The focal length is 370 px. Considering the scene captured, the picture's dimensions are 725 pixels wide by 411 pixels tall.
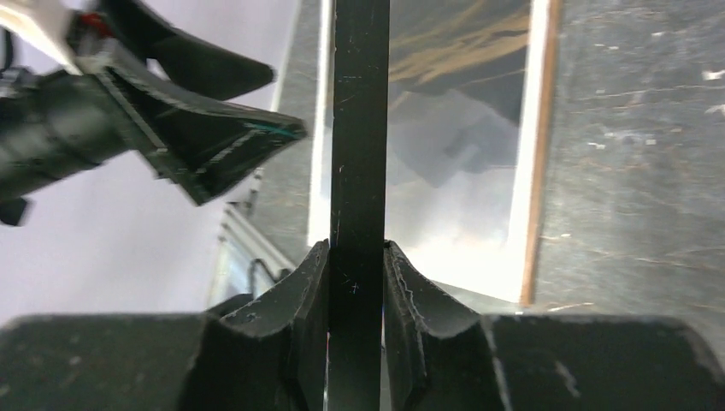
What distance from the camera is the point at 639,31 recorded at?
0.270m

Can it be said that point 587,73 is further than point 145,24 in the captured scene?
Yes

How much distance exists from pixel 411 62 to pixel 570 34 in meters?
0.160

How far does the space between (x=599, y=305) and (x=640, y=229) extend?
0.217 feet

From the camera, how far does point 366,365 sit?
125 millimetres

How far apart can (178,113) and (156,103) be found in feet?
0.039

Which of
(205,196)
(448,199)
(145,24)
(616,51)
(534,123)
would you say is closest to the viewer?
(205,196)

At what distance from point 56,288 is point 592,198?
0.736m

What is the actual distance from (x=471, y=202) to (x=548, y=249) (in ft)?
0.268

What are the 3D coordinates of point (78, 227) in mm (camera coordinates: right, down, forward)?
(-433, 31, 562)

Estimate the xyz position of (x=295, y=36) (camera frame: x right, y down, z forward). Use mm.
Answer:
(-99, -260, 562)

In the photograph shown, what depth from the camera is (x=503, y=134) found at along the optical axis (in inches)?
13.39

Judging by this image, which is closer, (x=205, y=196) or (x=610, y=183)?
(x=205, y=196)

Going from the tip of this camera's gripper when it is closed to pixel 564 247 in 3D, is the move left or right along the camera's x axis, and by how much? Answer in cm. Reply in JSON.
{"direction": "right", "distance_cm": 17.1}

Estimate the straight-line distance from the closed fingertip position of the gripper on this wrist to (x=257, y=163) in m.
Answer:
0.124

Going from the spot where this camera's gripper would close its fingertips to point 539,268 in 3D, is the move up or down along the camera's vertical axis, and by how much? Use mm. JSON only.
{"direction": "down", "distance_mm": 37}

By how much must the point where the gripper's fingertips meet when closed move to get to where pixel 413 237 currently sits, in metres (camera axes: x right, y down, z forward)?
(0.060, 0.017, 0.260)

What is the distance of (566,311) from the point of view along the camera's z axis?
30.4 centimetres

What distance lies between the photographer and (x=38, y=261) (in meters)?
0.546

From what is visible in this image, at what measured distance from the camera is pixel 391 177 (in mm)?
431

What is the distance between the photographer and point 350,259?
12.6 cm

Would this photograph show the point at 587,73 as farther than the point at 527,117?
No

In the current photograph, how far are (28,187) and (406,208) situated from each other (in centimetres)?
31.9

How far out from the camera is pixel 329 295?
0.410 feet

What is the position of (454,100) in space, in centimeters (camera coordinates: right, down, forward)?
(9.6, -10.8, 37.5)

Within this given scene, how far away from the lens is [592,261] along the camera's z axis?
291mm

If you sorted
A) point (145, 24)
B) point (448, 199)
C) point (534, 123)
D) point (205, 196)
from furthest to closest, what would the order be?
point (448, 199) > point (534, 123) > point (145, 24) > point (205, 196)
